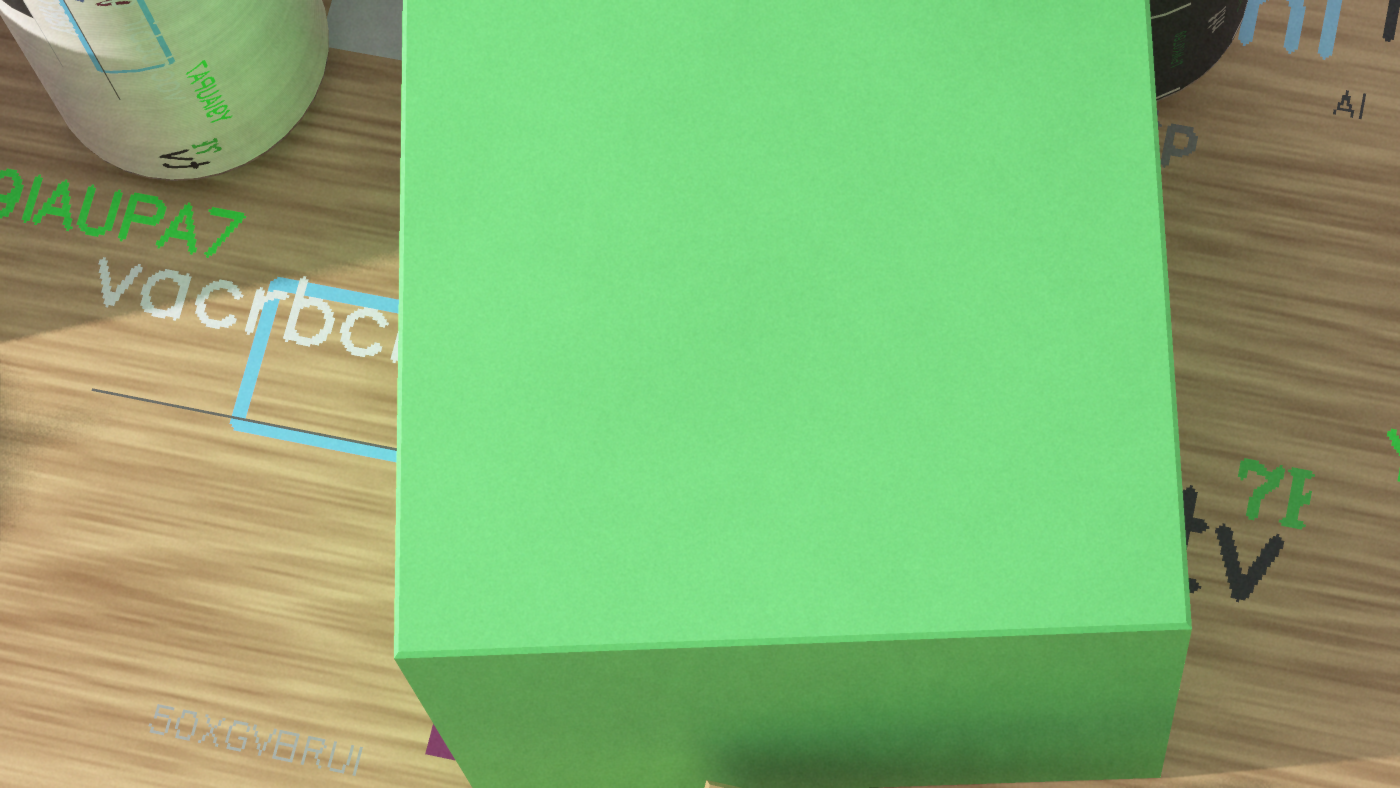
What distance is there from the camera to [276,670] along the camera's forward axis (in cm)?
60.6

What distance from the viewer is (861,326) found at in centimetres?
51.8

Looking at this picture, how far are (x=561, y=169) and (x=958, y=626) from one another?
0.095 metres

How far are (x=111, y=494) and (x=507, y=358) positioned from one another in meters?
0.127

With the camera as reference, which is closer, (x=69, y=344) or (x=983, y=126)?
(x=983, y=126)

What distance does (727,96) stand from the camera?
0.533 meters

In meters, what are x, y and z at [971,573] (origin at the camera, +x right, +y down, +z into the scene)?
(0.040, 0.026, 0.504)

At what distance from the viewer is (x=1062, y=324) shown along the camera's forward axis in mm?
516

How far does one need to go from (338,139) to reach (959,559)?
186mm

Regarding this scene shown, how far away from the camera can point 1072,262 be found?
0.519 meters

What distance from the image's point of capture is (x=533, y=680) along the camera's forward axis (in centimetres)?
52.0

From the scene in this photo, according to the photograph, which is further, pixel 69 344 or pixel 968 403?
pixel 69 344

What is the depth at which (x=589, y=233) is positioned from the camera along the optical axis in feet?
1.728

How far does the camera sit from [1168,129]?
62.8 cm

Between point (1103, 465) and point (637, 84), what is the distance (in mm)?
94

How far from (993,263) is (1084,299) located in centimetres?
1.5

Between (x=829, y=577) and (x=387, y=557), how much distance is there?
0.426 ft

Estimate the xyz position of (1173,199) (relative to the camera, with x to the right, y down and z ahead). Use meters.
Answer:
(0.086, -0.035, 0.623)

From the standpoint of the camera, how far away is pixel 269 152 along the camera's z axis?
64.0 cm

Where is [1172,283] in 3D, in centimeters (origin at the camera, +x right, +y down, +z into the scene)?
(8.5, -2.0, 61.8)
